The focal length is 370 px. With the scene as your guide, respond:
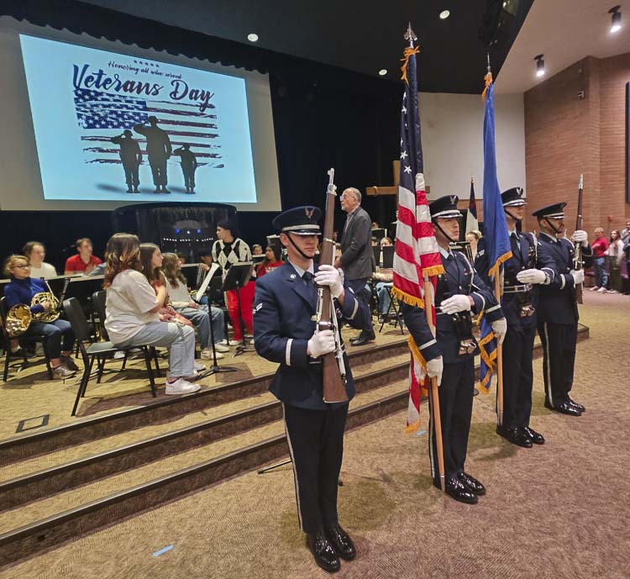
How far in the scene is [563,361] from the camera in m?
3.44

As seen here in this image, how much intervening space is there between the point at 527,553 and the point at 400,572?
69 cm

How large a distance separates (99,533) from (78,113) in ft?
22.0

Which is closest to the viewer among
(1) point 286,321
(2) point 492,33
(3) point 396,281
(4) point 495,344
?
(1) point 286,321

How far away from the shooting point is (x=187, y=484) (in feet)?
8.76

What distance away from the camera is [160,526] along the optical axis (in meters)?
2.34

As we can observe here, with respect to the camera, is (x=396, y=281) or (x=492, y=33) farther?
(x=492, y=33)

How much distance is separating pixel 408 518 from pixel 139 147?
294 inches

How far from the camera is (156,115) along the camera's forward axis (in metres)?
7.25

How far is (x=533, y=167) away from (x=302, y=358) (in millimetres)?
12890

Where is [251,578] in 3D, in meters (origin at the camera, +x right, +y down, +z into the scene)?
(-0.32, 1.47, 1.90)

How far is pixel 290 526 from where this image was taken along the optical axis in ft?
7.41

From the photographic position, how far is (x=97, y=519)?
2375 millimetres

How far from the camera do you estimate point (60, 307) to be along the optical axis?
4.58 metres

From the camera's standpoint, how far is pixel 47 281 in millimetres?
4621

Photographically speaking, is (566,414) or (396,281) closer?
(396,281)

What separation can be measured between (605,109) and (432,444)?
39.7 feet

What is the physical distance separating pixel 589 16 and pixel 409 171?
30.1 feet

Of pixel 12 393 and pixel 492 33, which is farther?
pixel 492 33

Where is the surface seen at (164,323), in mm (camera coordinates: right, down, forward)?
(-1436, 320, 3547)

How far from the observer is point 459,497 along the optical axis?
2391 millimetres

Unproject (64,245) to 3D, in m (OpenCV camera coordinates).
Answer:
(-4.69, -0.82, 6.96)

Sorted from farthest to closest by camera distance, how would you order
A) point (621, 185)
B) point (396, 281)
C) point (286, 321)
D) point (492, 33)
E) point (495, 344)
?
point (621, 185), point (492, 33), point (495, 344), point (396, 281), point (286, 321)
